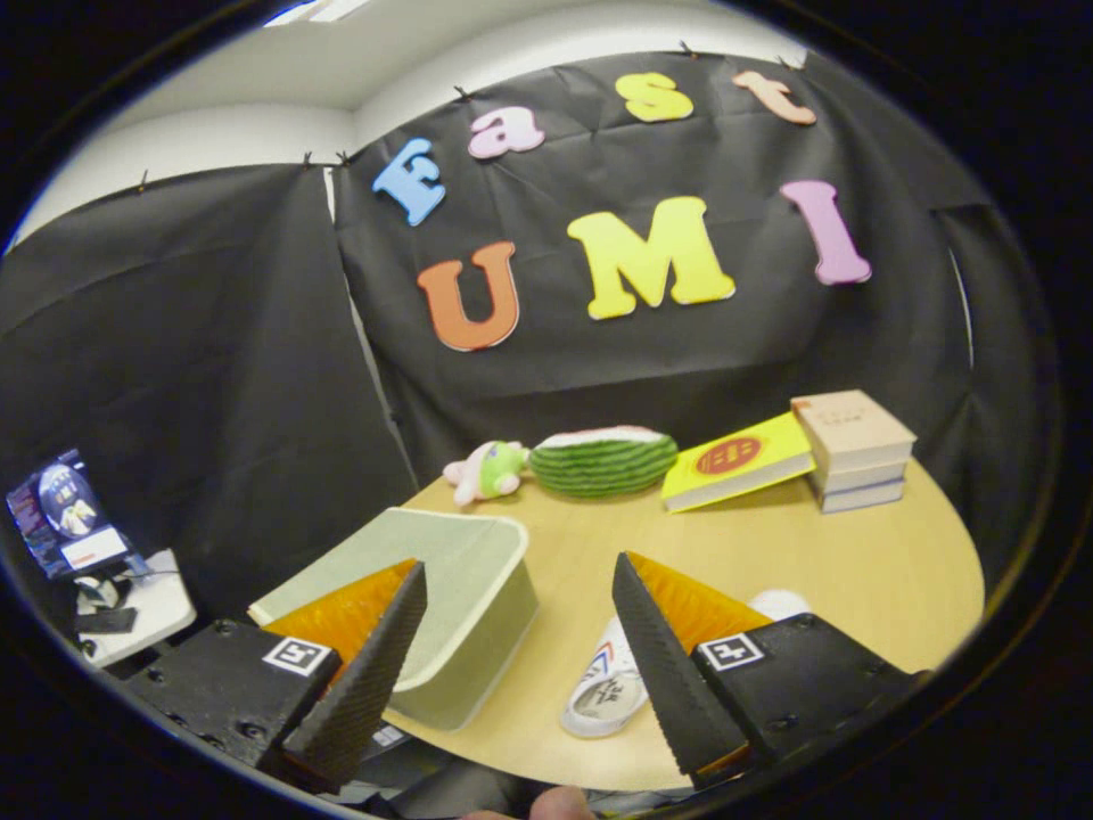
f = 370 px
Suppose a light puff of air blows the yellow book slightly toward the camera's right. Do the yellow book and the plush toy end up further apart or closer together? further apart
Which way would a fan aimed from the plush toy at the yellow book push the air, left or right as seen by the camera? right
